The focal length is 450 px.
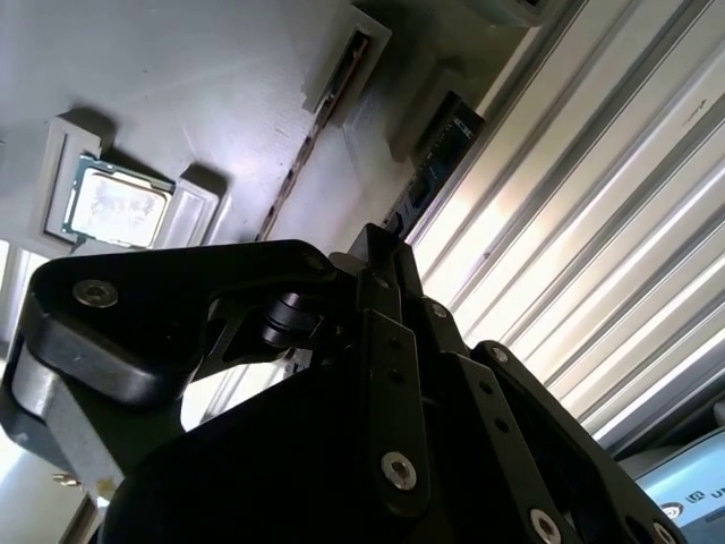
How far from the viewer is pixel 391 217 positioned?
160 mm

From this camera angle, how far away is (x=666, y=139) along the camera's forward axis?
18.7 cm

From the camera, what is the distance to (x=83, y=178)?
0.569ft

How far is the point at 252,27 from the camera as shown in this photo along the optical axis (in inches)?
6.25

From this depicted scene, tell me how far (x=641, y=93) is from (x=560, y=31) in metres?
0.044

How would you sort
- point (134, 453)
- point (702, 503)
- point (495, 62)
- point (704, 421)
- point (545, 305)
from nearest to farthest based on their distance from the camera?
point (134, 453)
point (495, 62)
point (545, 305)
point (702, 503)
point (704, 421)

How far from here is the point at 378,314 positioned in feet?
0.318

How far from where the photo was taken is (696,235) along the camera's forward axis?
21.0 centimetres

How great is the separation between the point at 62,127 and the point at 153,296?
0.419 feet

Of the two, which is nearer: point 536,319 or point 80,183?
point 80,183

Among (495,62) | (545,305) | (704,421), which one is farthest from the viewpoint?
(704,421)

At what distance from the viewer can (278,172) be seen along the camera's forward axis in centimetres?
18.6

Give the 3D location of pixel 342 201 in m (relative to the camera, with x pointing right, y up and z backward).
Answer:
(-0.008, 0.030, -0.193)

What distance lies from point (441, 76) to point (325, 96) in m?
0.047

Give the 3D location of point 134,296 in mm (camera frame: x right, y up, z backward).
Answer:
(-39, -4, -76)

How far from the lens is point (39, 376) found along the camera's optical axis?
2.76 inches

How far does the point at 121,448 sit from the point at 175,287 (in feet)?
0.095

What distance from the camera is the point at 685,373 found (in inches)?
10.04

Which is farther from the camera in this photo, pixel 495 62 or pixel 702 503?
pixel 702 503

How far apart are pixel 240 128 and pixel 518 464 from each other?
15.5 cm

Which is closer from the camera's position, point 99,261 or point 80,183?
point 99,261

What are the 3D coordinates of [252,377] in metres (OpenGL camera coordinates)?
(-0.062, -0.060, -0.252)
